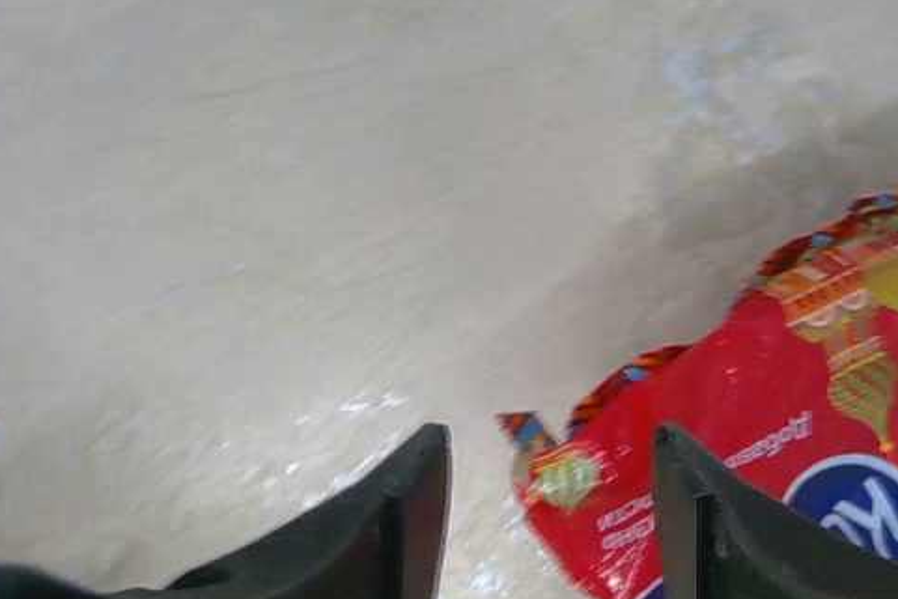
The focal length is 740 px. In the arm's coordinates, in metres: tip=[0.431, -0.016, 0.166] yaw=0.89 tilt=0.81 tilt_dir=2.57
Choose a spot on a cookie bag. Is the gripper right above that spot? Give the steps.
Cookie bag: pixel (842, 445)
Where the gripper would land: (593, 365)
Error right in the image ≈ 0.076 m
Error up in the image ≈ -0.014 m
Image right, in the arm's axes = (cos(yaw), sin(yaw)) = (cos(0.89), sin(0.89)) = (0.629, 0.777)
Image up, in the arm's axes = (-sin(yaw), cos(yaw)) = (-0.777, 0.629)
Move = error right · image right + error up · image up = 0.076 · (0.629, 0.777) + (-0.014) · (-0.777, 0.629) = (0.059, 0.050) m
Target = tip + move = (0.431, -0.016) + (0.059, 0.050) = (0.490, 0.034) m
Distance to move = √(0.059² + 0.050²) = 0.077 m
Lined up (within 0.02 m)? 0.077 ≥ 0.02, so no
